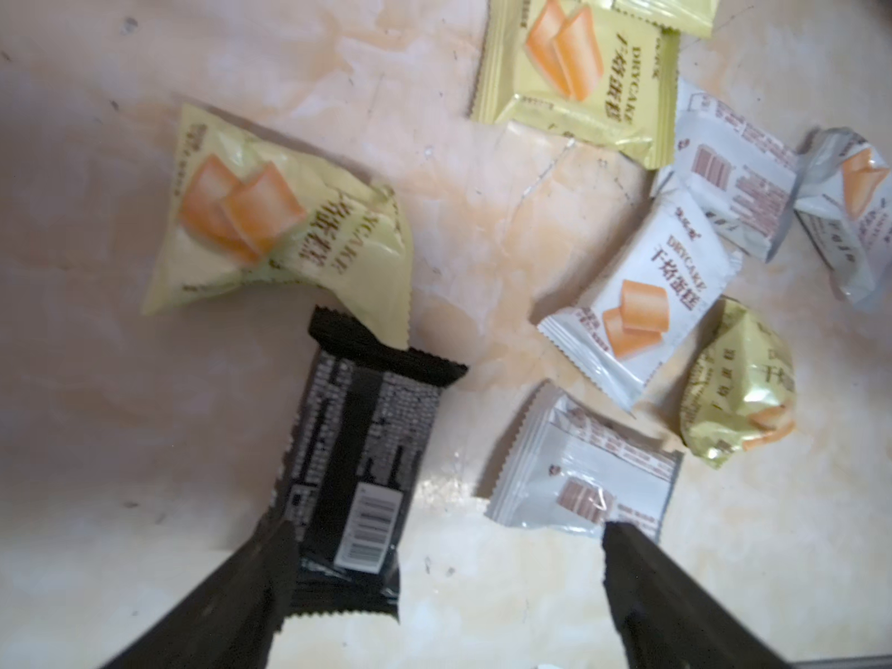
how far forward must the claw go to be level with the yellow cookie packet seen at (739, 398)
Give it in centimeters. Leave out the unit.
6.9

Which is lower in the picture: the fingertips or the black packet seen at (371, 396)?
the fingertips

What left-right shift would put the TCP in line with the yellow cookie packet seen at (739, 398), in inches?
right by 5.0

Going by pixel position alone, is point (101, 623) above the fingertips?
no

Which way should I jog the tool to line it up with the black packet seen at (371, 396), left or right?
left

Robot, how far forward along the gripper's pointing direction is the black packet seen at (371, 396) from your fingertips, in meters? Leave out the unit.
0.035

